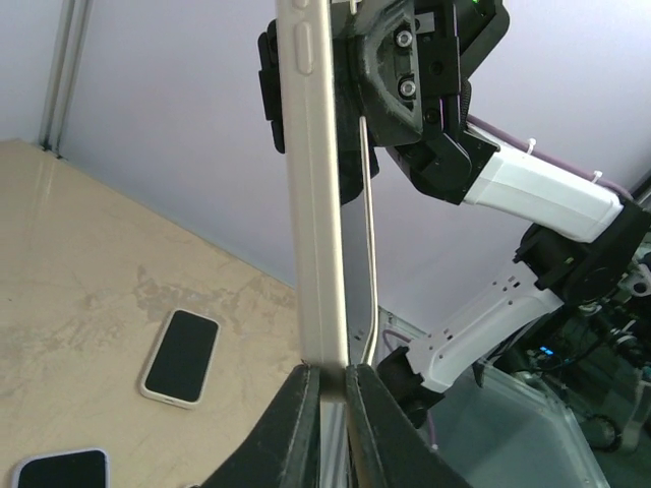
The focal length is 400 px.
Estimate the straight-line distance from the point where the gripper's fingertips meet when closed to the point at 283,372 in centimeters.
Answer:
54.4

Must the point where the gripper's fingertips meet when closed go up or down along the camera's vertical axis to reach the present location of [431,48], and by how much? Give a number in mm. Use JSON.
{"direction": "up", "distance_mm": 133}

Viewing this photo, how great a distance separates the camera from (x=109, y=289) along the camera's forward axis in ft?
1.87

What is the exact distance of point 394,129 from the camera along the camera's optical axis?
0.17 metres

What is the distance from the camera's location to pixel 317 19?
0.276 feet

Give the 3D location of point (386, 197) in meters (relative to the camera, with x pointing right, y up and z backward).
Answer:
(0.115, 0.092, -0.774)

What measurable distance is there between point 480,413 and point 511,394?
157 millimetres

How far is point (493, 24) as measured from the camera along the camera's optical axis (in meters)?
0.26

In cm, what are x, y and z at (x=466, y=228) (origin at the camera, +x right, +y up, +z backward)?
(27.6, 3.4, -78.7)

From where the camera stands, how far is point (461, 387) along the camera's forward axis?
0.81 meters

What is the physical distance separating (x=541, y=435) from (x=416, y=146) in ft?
2.65

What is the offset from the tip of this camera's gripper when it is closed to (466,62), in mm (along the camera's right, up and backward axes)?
(96, 162, -180)

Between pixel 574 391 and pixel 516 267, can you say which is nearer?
pixel 516 267

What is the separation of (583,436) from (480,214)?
593 mm

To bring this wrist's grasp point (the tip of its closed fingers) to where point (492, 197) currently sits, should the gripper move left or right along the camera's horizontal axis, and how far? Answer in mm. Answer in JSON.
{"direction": "right", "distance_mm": 143}

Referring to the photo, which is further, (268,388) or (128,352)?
(268,388)

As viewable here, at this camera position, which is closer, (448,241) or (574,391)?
(448,241)

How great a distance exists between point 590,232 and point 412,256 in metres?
0.44

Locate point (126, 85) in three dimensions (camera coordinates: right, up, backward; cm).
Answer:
(-37.7, 30.0, -74.1)

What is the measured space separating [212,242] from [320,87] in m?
0.73

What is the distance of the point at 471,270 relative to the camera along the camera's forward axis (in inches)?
32.61

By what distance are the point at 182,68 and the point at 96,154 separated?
0.871ft

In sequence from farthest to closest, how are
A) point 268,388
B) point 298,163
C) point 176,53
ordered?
point 176,53 → point 268,388 → point 298,163

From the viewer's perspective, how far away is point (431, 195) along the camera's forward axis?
0.32 m

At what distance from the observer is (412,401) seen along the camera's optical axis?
519mm

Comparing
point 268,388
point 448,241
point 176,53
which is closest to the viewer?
point 268,388

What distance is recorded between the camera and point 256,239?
84.9cm
